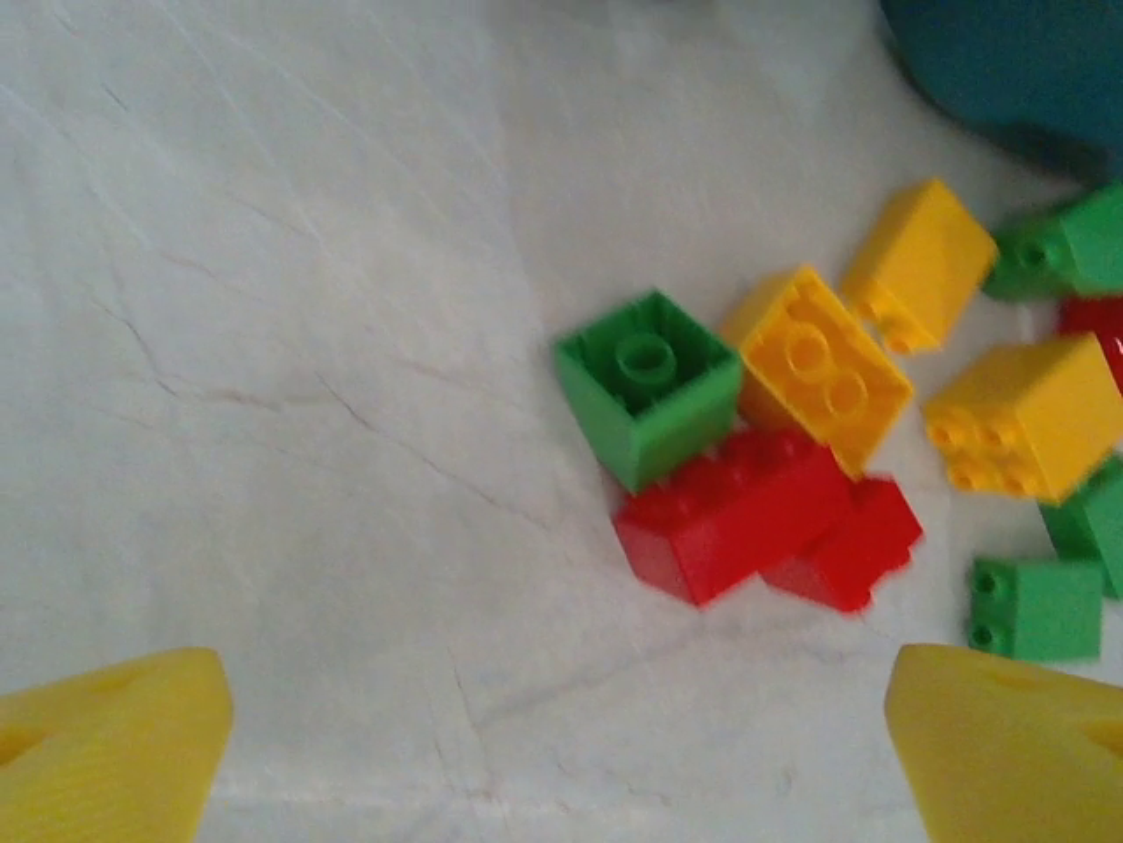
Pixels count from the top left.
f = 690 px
Estimate the red lego near (739, 510)'s real width, not how big it looks in the image.
Somewhere near 3.1 cm.
How wide do my fingers need to spread to hold the green brick near (650, 381)?
Approximately 3.9 cm.
How wide is the yellow lego near (816, 373) where the fingers would close on it?
Best guess: 3.5 cm.
what's the real distance the green brick near (650, 381) to the yellow lego near (816, 373)
Close to 4.7 cm.
Which is nearer to us in this shot, the yellow brick near (1030, 417) or the green brick near (650, 381)?
Pretty sure it's the green brick.
What's the real length of the yellow lego near (816, 373), longest dimension?
around 5.2 cm
Please report the distance between the lens and the yellow lego near (816, 373).
17.3 cm, roughly.
